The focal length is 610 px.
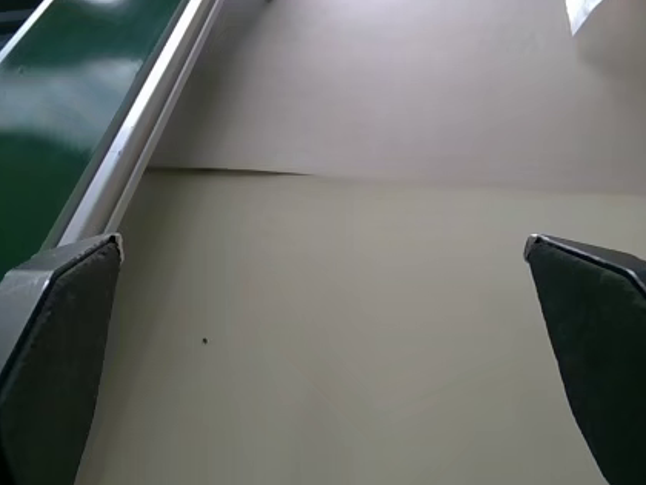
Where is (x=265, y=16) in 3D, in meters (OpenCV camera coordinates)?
(-0.039, -0.152, 0.400)

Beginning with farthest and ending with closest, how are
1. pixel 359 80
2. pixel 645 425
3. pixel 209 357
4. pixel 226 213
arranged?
pixel 359 80 > pixel 226 213 > pixel 209 357 > pixel 645 425

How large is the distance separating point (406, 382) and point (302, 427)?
3.9cm

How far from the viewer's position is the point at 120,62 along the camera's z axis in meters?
0.248

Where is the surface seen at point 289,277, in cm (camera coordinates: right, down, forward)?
(-1.4, 1.4, 24.9)

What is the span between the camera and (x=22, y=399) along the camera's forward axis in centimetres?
6.2

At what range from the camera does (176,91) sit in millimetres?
255

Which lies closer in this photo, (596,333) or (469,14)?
(596,333)

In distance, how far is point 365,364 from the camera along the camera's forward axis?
221mm

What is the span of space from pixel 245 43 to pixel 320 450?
0.877ft

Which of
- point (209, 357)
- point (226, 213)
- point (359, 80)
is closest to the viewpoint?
point (209, 357)

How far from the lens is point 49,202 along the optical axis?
0.628ft

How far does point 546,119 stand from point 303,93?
12.6 cm

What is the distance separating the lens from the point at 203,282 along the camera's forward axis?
0.251 metres

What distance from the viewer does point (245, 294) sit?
0.805 feet

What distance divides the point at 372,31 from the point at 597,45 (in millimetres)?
126

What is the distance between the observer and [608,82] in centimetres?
31.8

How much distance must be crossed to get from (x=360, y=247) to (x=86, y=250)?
17.6cm

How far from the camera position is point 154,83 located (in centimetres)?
24.2

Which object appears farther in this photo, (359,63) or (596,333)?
(359,63)

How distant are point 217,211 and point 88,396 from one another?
0.653 ft

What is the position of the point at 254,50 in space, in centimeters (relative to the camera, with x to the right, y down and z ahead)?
(-4.3, -12.0, 37.1)

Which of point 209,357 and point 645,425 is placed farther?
point 209,357
